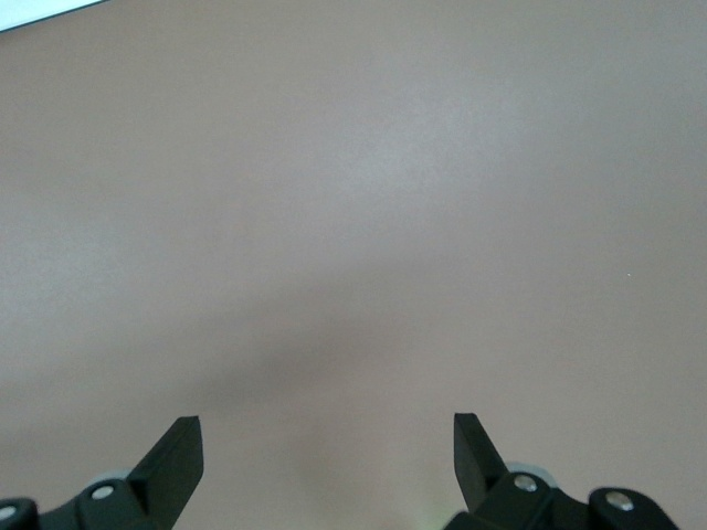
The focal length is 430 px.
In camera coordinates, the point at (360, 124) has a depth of 61.5 centimetres.
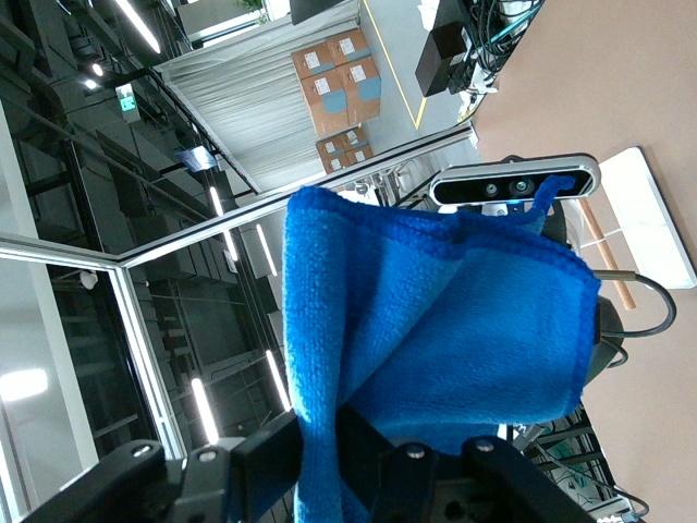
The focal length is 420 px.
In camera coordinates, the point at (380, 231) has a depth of 13.7 centimetres.
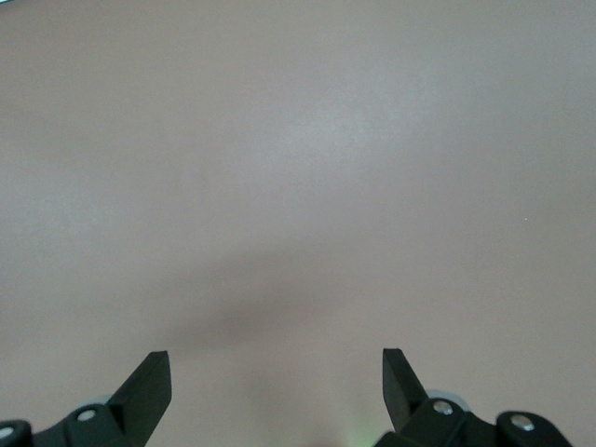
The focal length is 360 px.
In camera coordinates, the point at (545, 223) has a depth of 63.9 centimetres.
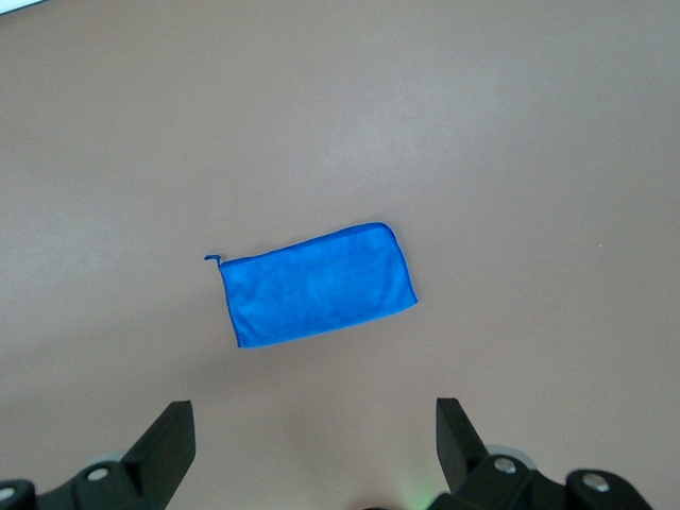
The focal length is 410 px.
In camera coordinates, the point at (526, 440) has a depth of 69.3 centimetres.
